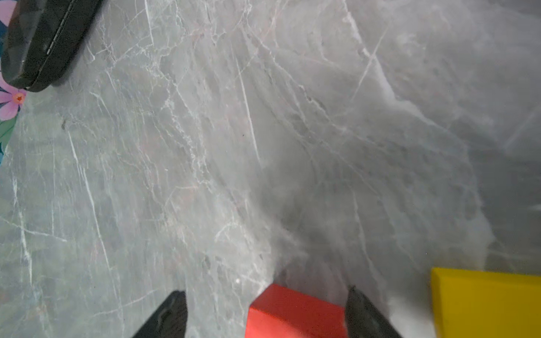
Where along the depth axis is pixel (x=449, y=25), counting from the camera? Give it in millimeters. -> Approx. 121 millimeters.
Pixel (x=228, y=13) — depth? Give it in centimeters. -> Approx. 16.2 centimeters.
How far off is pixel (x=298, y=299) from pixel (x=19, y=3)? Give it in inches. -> Approx. 11.8 inches.
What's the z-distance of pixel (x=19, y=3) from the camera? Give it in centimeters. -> Approx. 19.1 centimeters.
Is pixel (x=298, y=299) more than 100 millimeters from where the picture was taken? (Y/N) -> Y.
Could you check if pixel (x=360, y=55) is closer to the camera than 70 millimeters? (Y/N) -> N.
